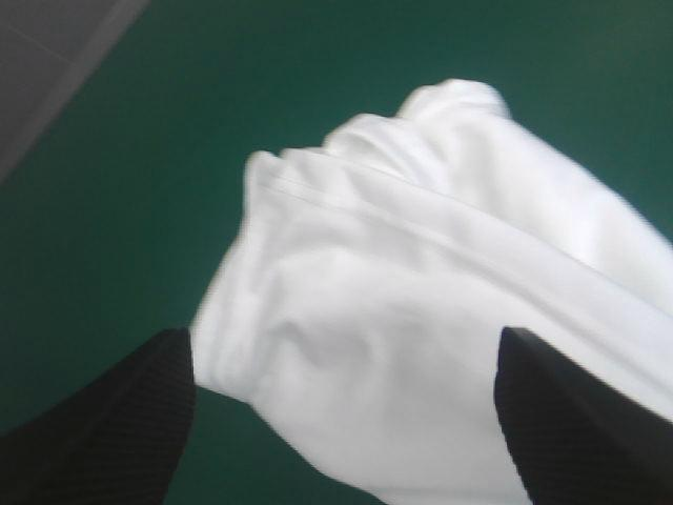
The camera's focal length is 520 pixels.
depth reading for the white T-shirt at column 421, row 316	25 centimetres
pixel column 416, row 83 depth (from camera)	31 centimetres
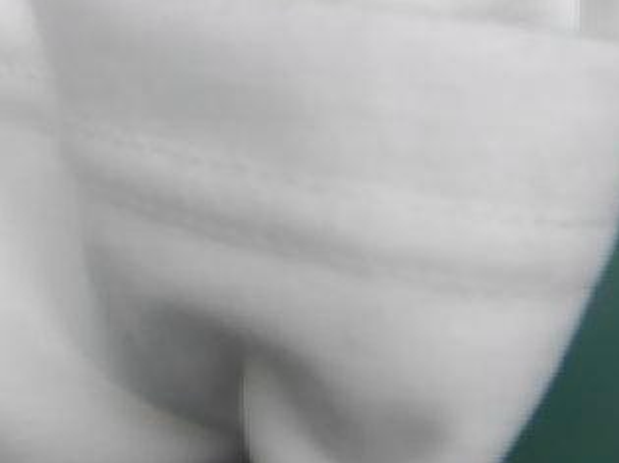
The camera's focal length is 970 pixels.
depth reading for pixel column 572, row 375	18 centimetres
pixel column 610, row 407 depth (from camera)	18 centimetres
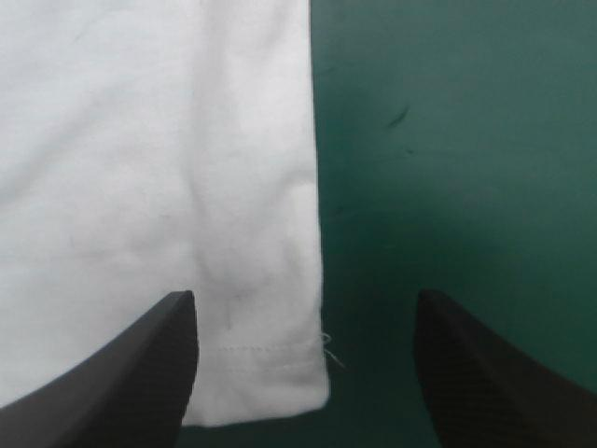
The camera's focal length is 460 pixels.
depth reading for pixel column 340, row 186	14 centimetres
pixel column 71, row 38 depth (from camera)	13 centimetres
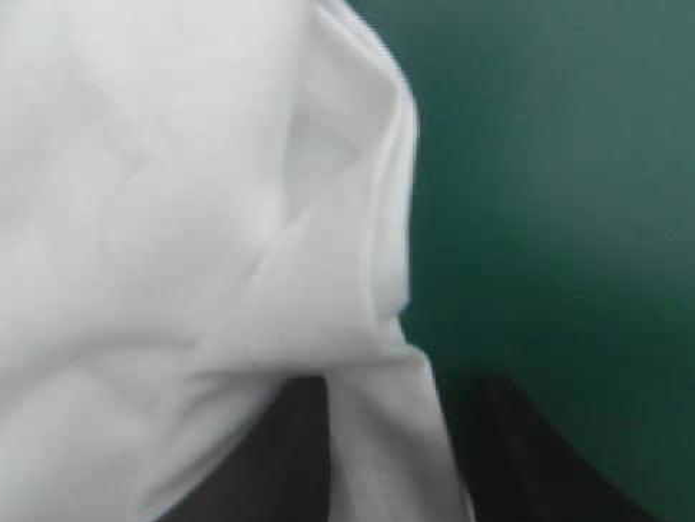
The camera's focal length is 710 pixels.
depth reading for the T-shirt at column 105, row 146	11 centimetres
pixel column 27, row 403 depth (from camera)	12 centimetres
